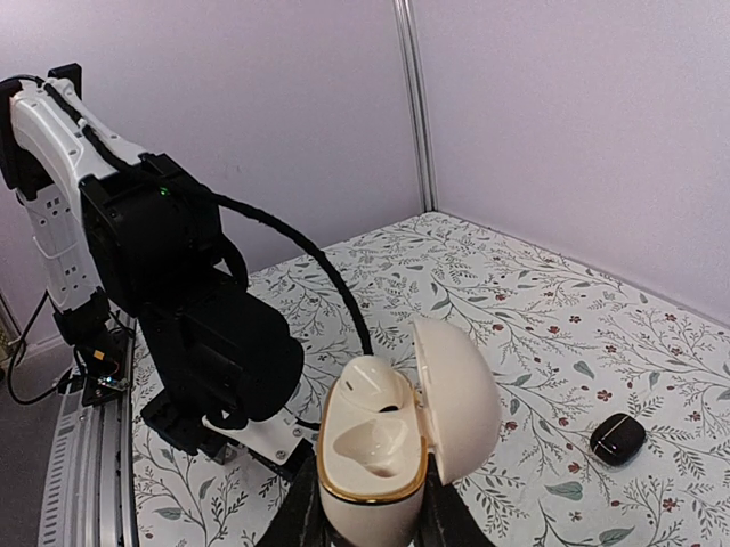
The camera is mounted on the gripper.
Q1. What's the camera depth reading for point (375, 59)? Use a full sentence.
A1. Along the camera's viewing axis, point (375, 59) is 797 mm out.

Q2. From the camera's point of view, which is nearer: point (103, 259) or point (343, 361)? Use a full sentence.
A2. In the depth comparison of point (103, 259) and point (343, 361), the closer one is point (103, 259).

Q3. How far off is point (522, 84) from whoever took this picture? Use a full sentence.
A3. The z-distance from the camera to point (522, 84) is 595 mm.

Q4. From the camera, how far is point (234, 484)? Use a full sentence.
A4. The camera sees point (234, 484) at a depth of 321 mm.

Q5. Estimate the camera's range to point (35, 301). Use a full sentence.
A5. Point (35, 301) sits 600 mm from the camera.

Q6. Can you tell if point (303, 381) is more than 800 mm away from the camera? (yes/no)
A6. no

